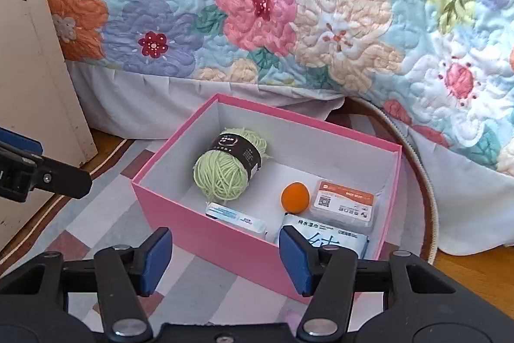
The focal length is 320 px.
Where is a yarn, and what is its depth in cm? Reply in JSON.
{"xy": [219, 172], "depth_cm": 42.6}
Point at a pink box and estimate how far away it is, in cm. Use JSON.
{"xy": [308, 150], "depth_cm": 46.6}
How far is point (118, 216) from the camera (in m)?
0.467
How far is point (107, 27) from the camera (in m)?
0.464
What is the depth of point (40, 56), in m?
0.404
